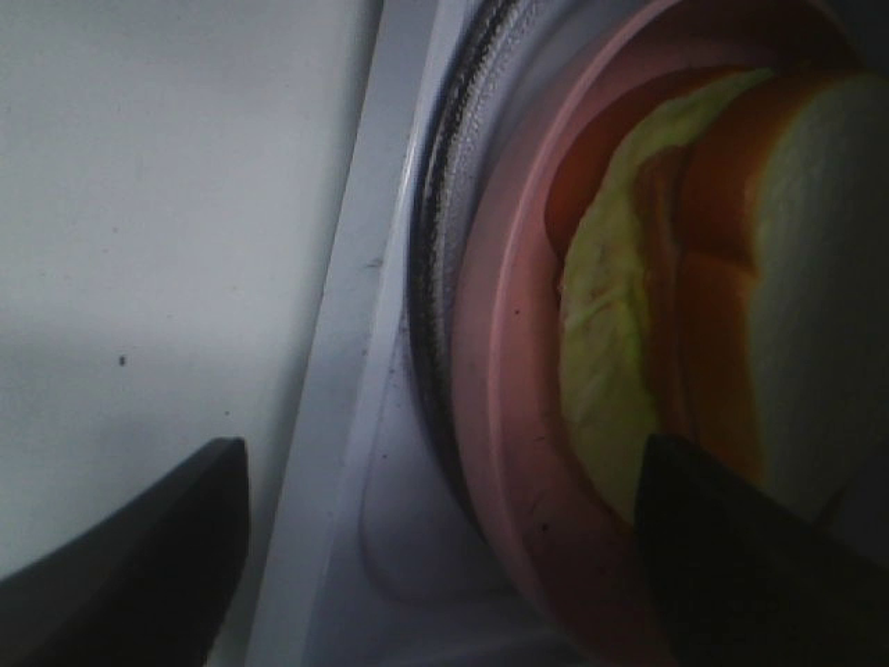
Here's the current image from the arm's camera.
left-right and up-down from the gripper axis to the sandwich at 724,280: right: 0.078 meters and up: 0.011 meters
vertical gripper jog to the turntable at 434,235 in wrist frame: up: 0.026 meters
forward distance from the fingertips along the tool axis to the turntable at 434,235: 0.072 meters
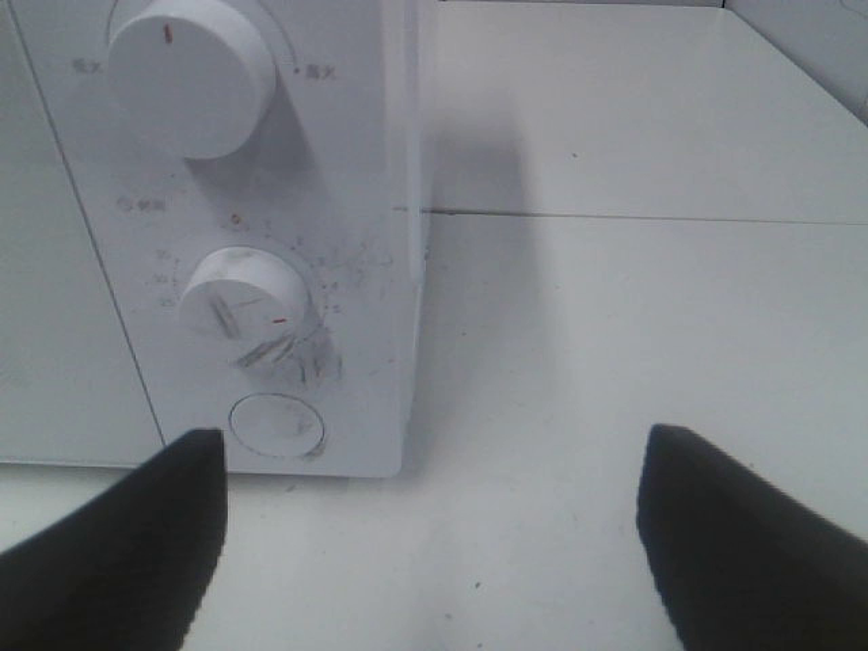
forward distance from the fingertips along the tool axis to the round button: 0.122 meters
